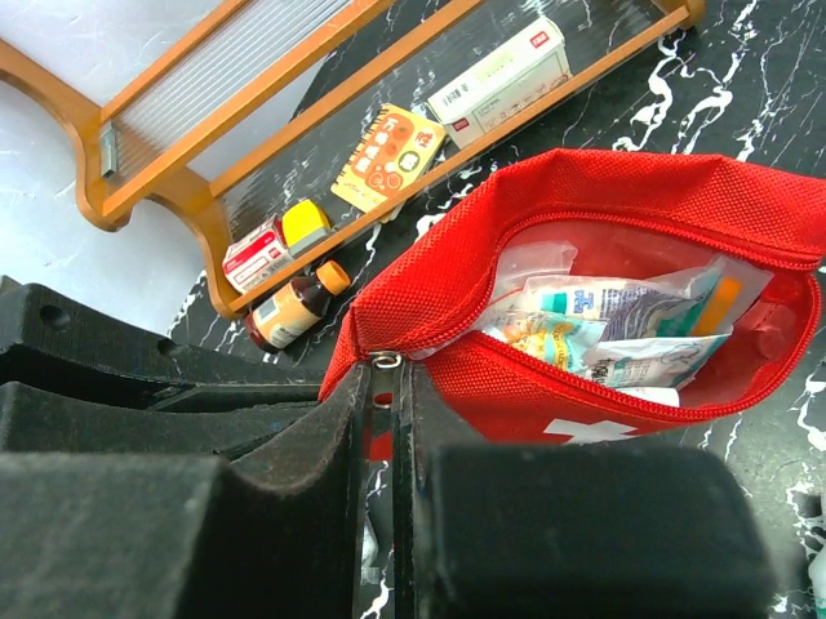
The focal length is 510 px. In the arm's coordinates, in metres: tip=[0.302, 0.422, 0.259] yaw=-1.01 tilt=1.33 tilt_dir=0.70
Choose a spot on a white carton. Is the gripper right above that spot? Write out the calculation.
White carton: at (525, 67)
Spot straight below the gripper: (386, 371)
Error right in the image ≈ 0.022 m
Error up in the image ≈ 0.290 m
Image right, in the arm's axes = (cos(yaw), sin(yaw)) = (cos(-1.01), sin(-1.01)) = (0.532, -0.847)
Image up, in the arm's axes = (-sin(yaw), cos(yaw)) = (0.847, 0.532)
Move = error right · image right + error up · image up = 0.022 · (0.532, -0.847) + 0.290 · (0.847, 0.532) = (0.257, 0.136) m
New position = tip + move = (0.302, 0.422) + (0.257, 0.136) = (0.559, 0.558) m
Length of the move = √(0.257² + 0.136²) = 0.291 m
Lined up (within 0.02 m)? 0.291 ≥ 0.02, so no
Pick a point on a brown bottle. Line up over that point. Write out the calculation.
Brown bottle: at (300, 303)
Spot straight below the gripper: (386, 371)
Error right in the image ≈ -0.202 m
Error up in the image ≈ 0.145 m
Image right, in the arm's axes = (cos(yaw), sin(yaw)) = (cos(-1.01), sin(-1.01)) = (0.532, -0.847)
Image up, in the arm's axes = (-sin(yaw), cos(yaw)) = (0.847, 0.532)
Move = error right · image right + error up · image up = -0.202 · (0.532, -0.847) + 0.145 · (0.847, 0.532) = (0.015, 0.248) m
New position = tip + move = (0.302, 0.422) + (0.015, 0.248) = (0.317, 0.670) m
Length of the move = √(0.015² + 0.248²) = 0.248 m
Lined up before the move (within 0.02 m)? 0.248 ≥ 0.02, so no
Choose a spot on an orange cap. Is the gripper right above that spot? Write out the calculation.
Orange cap: at (331, 274)
Spot straight below the gripper: (386, 371)
Error right in the image ≈ -0.175 m
Error up in the image ≈ 0.170 m
Image right, in the arm's axes = (cos(yaw), sin(yaw)) = (cos(-1.01), sin(-1.01)) = (0.532, -0.847)
Image up, in the arm's axes = (-sin(yaw), cos(yaw)) = (0.847, 0.532)
Move = error right · image right + error up · image up = -0.175 · (0.532, -0.847) + 0.170 · (0.847, 0.532) = (0.051, 0.239) m
New position = tip + move = (0.302, 0.422) + (0.051, 0.239) = (0.353, 0.661) m
Length of the move = √(0.051² + 0.239²) = 0.244 m
Lined up (within 0.02 m)? 0.244 ≥ 0.02, so no
